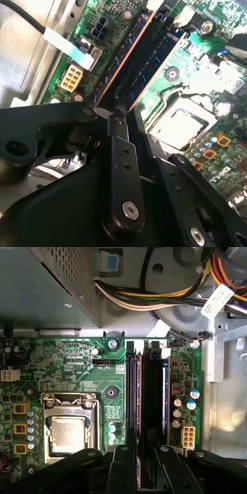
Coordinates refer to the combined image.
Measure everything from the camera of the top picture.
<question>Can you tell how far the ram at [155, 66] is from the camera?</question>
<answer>13.6 cm.</answer>
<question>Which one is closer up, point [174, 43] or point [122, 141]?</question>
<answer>Point [122, 141].</answer>
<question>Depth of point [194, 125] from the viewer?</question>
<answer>18.8 cm.</answer>
